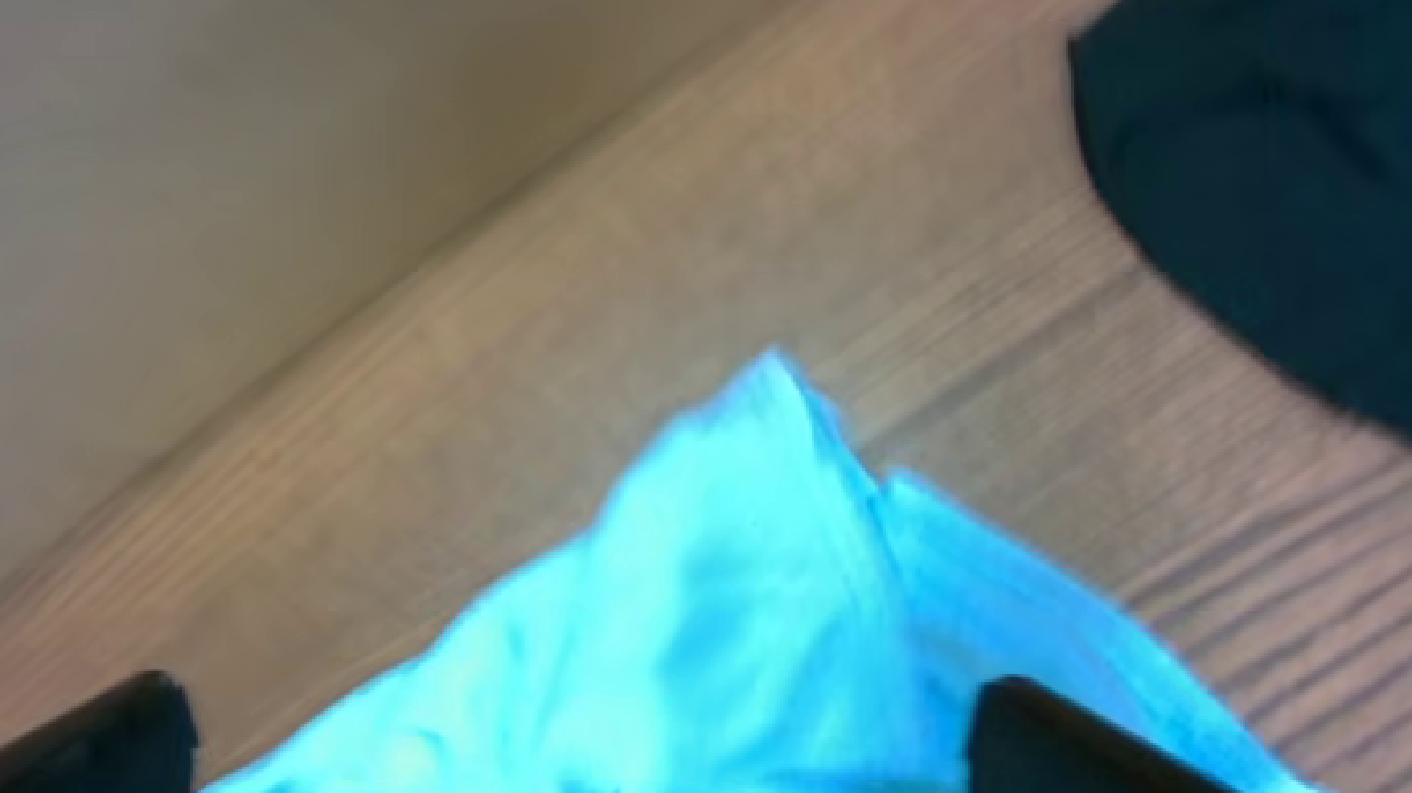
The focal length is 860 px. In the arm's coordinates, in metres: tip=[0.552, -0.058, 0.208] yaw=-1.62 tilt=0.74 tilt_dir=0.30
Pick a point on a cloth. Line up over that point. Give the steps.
Cloth: at (678, 717)
Going straight down, the gripper lands at: (766, 662)
Error right in the picture ≈ -0.030 m
Error up in the picture ≈ -0.020 m
Picture right, in the arm's axes = (cos(yaw), sin(yaw)) = (cos(-1.62), sin(-1.62)) = (-0.049, -0.999)
Picture up, in the arm's axes = (-sin(yaw), cos(yaw)) = (0.999, -0.049)
Move = error right * picture right + error up * picture up = -0.030 * (-0.049, -0.999) + (-0.020) * (0.999, -0.049) = (-0.019, 0.031) m
Target = tip + move = (0.552, -0.058) + (-0.019, 0.031) = (0.533, -0.027) m
Length of the move = sqrt((-0.019)^2 + 0.031^2) = 0.036 m
Already lined up (within 0.02 m)? 0.036 >= 0.02, so no
